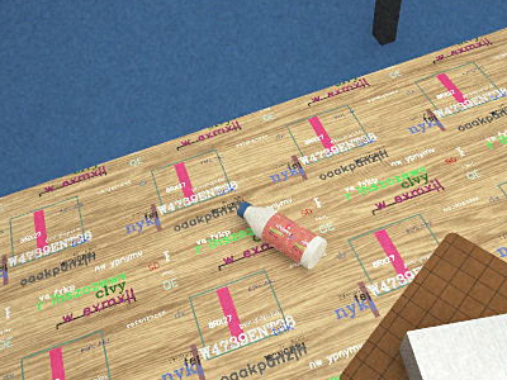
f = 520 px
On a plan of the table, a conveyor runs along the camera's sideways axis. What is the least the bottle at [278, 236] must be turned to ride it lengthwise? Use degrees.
approx. 38 degrees
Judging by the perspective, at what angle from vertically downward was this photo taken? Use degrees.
approx. 35 degrees
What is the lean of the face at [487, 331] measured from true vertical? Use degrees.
approx. 90 degrees
